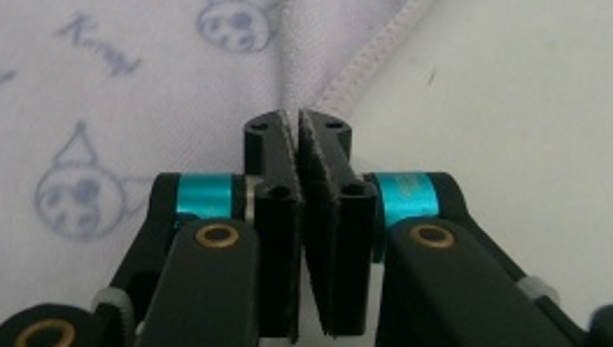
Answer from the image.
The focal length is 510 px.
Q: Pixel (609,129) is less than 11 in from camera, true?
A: Yes
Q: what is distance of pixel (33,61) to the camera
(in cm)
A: Pixel (33,61) sits about 12.1 cm away.
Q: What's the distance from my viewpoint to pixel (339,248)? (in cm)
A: I'd say 7.7 cm.
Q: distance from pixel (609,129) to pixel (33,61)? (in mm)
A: The distance is about 140 mm.
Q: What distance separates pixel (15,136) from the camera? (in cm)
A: It's roughly 10.0 cm from the lens.
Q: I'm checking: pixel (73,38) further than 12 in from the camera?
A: No
